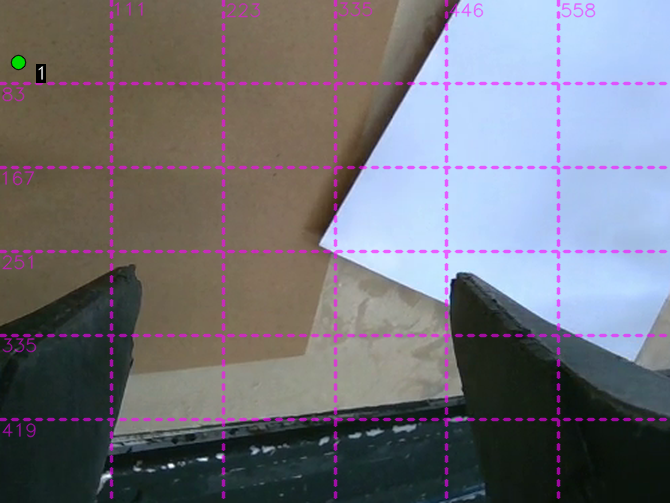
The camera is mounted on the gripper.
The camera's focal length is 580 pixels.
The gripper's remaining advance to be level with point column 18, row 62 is 0.051 m.
